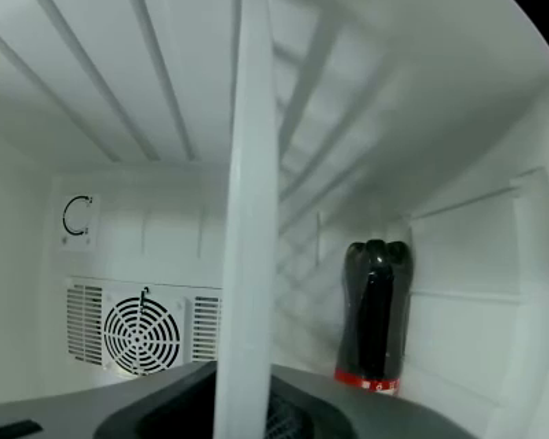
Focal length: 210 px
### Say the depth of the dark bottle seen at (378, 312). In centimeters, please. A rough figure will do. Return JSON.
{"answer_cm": 16}

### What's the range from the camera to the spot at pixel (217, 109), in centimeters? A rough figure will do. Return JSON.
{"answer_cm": 14}

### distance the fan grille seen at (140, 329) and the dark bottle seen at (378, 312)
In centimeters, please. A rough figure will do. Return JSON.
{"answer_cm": 21}

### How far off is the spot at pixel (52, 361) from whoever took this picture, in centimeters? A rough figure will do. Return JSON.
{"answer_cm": 11}

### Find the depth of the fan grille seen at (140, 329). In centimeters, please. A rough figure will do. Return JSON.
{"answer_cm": 15}

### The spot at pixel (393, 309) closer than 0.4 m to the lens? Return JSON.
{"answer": true}

